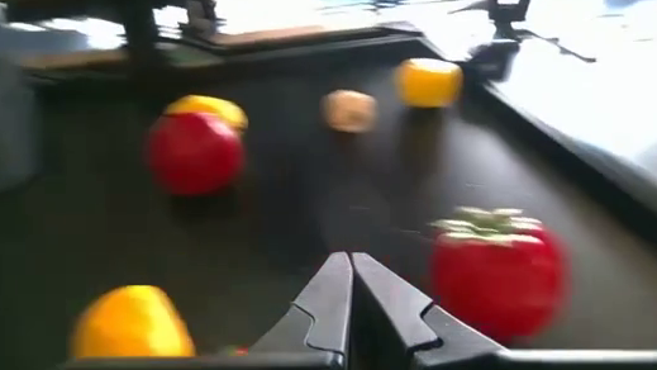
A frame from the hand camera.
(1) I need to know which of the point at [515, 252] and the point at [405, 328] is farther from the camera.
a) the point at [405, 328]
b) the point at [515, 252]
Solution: b) the point at [515, 252]
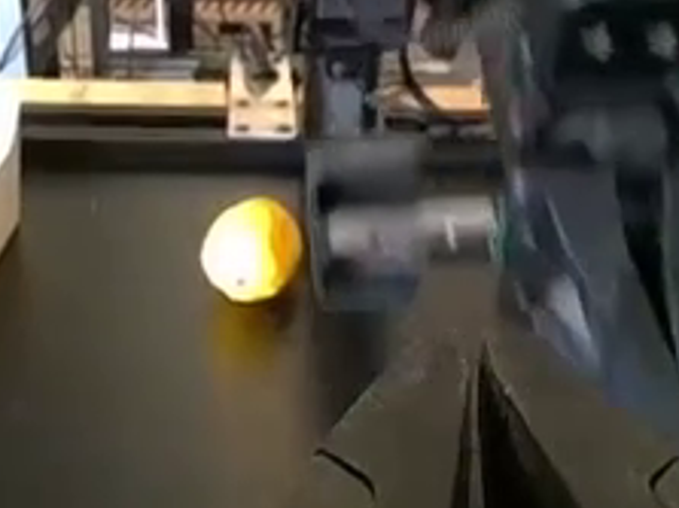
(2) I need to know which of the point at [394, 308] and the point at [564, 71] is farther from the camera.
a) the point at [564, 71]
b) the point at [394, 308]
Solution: b) the point at [394, 308]
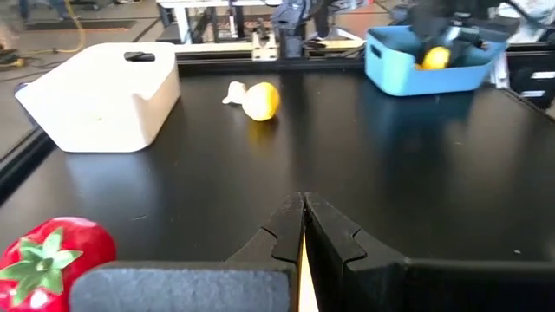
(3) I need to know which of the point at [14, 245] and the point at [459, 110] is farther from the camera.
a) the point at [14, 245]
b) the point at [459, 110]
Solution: b) the point at [459, 110]
